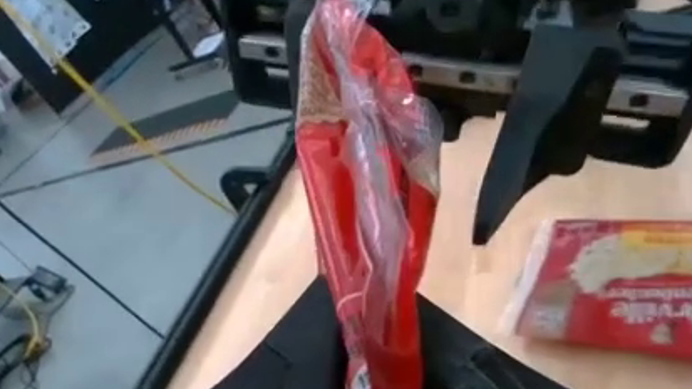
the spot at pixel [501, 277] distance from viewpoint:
399mm
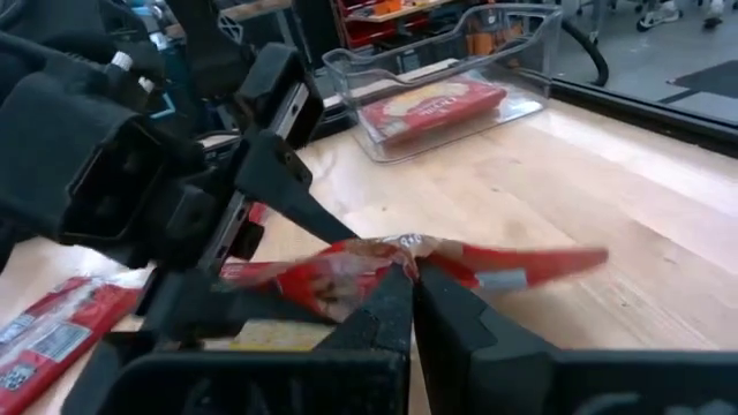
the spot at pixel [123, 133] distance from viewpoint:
128mm
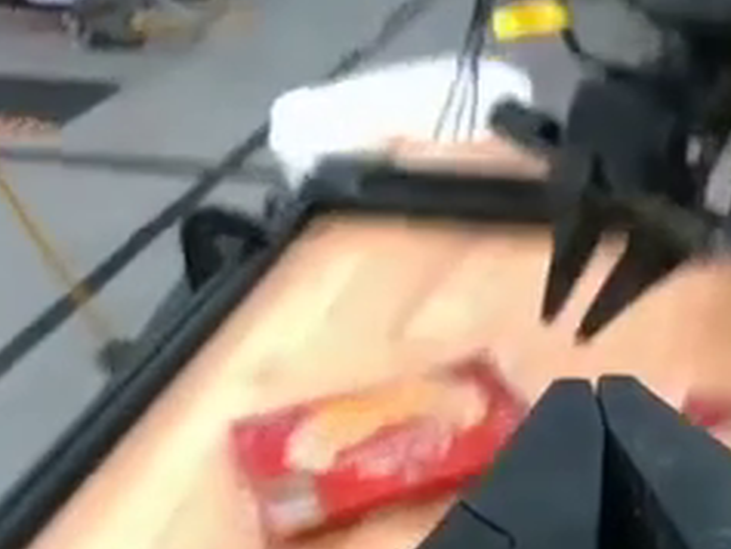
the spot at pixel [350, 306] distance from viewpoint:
689mm
